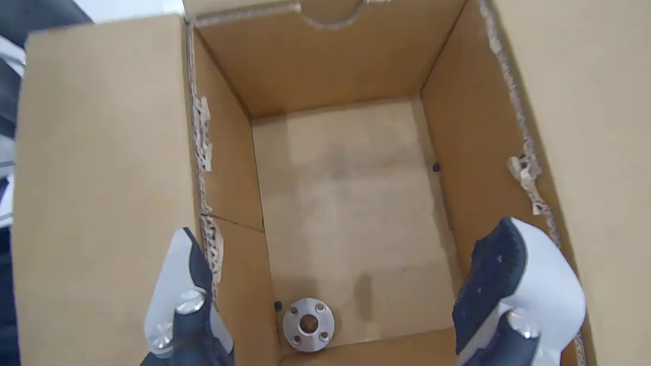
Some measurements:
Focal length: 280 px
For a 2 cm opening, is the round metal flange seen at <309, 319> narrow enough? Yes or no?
no
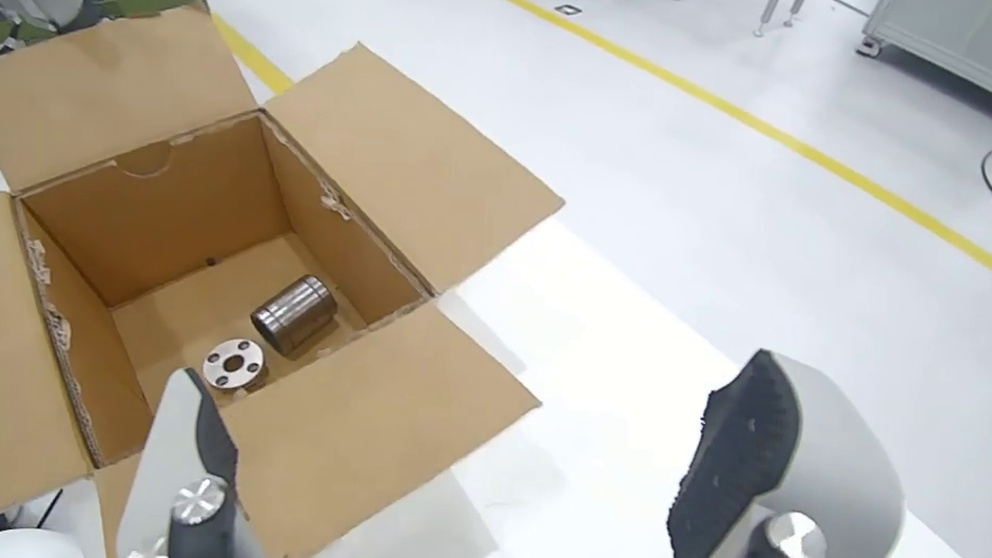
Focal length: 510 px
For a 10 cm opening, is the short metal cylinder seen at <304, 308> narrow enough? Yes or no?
yes
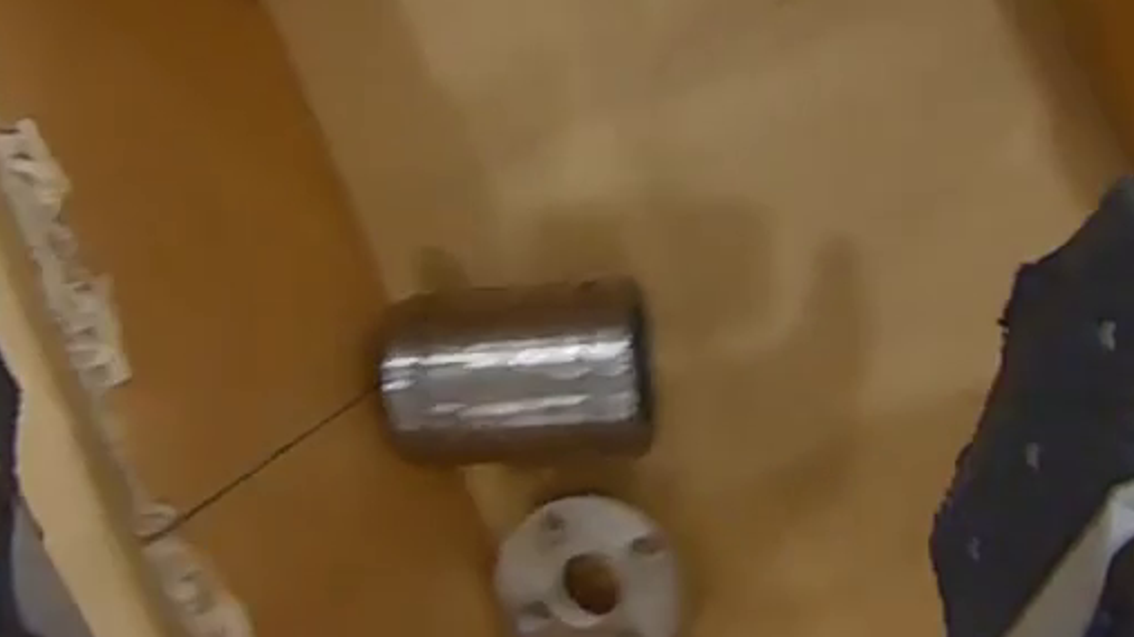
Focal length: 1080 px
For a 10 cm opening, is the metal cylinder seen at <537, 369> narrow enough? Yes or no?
yes
